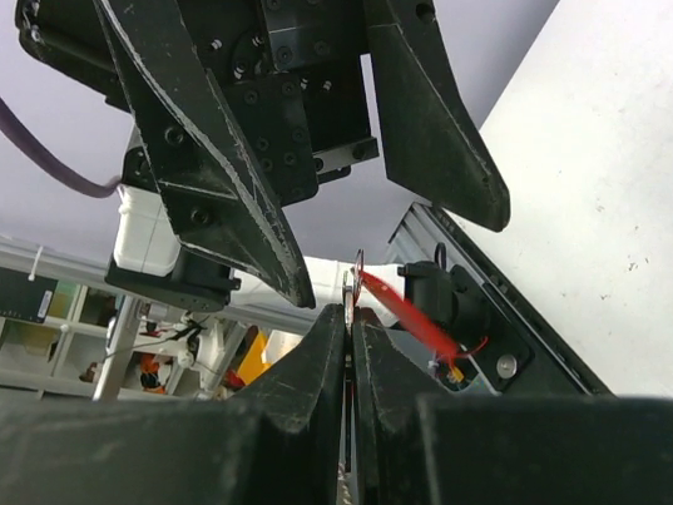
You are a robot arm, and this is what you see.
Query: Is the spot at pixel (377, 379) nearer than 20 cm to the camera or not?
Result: yep
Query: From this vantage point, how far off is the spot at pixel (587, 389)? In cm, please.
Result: 50.7 cm
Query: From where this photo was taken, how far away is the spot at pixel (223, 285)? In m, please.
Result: 0.528 m
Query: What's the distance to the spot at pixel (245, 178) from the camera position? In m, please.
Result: 0.134 m
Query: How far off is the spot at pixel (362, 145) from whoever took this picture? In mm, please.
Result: 214 mm
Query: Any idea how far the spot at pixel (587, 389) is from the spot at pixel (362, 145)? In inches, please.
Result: 17.0 in
